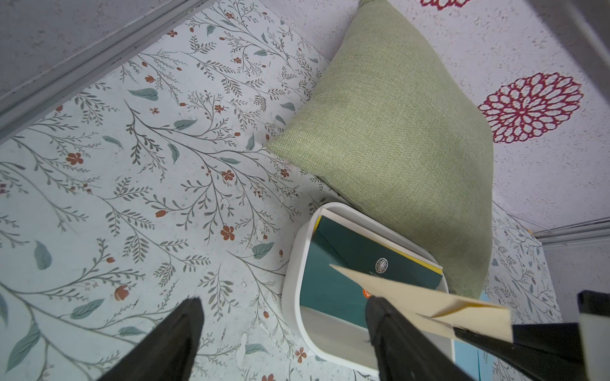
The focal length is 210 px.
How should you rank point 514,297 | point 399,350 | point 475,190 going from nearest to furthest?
point 399,350
point 475,190
point 514,297

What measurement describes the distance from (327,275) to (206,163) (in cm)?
20.6

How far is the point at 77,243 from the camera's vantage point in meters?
0.21

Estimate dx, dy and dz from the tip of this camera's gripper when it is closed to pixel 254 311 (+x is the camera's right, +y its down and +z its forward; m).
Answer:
(-0.043, 0.086, 0.157)

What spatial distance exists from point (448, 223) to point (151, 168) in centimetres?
38.8

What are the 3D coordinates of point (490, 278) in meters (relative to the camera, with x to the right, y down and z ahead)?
(0.446, 0.186, 0.473)

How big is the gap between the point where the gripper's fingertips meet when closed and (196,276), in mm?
183

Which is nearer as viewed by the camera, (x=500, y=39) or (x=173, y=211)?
(x=173, y=211)

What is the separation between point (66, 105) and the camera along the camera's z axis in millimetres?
243

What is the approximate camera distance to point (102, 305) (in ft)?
0.65

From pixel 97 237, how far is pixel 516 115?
788mm

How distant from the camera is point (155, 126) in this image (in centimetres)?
27.7

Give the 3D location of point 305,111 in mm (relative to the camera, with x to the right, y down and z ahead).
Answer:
(19, -94, 279)

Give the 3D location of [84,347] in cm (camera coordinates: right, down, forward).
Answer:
(-17.9, 13.0, 18.5)

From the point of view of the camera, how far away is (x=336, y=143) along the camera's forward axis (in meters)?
0.26

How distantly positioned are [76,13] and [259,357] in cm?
47.9

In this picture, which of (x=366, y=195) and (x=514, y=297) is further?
(x=514, y=297)

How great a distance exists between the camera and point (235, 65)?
0.37 metres

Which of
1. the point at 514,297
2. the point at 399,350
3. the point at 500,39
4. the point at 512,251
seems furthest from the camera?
the point at 512,251

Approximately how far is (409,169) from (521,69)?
0.40 m

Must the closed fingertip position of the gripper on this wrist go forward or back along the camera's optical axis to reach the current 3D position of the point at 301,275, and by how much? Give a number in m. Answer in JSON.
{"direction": "forward", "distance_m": 0.118}

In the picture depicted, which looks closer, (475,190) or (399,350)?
(399,350)

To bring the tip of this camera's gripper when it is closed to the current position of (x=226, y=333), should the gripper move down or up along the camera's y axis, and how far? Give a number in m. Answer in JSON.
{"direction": "down", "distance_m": 0.097}

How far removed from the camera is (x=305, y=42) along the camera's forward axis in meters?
0.49

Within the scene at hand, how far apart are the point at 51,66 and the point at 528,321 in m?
0.97

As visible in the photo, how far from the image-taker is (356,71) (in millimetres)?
302

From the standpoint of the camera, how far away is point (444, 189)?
0.29m
